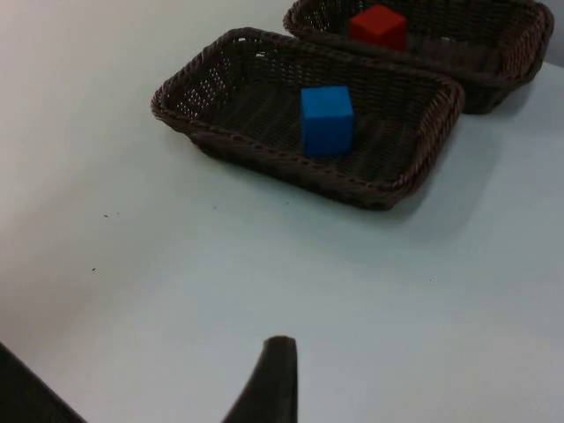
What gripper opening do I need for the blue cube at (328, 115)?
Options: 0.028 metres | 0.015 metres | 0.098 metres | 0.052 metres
0.052 metres
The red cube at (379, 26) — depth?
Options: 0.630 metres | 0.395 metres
0.630 metres
